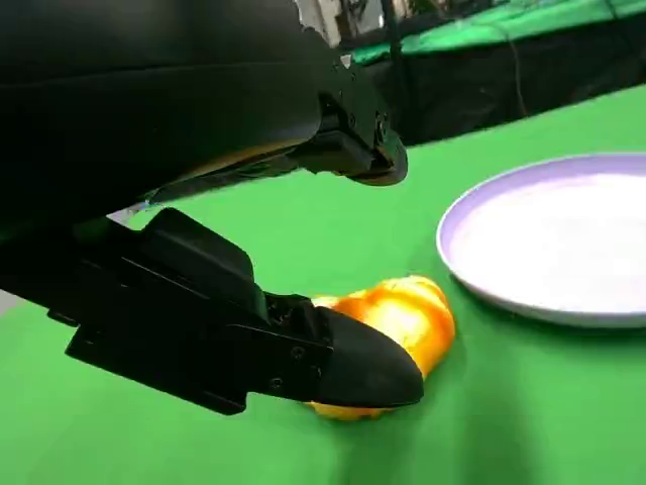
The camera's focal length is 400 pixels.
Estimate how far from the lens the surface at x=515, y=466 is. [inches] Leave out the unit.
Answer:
6.4
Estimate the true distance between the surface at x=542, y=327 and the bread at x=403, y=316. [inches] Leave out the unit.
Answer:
3.3
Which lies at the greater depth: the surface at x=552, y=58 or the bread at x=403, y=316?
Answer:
surface at x=552, y=58
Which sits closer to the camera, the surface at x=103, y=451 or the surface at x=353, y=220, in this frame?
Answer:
surface at x=103, y=451
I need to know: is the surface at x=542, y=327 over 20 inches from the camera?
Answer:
No.
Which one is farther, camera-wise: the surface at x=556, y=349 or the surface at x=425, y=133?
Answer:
surface at x=425, y=133
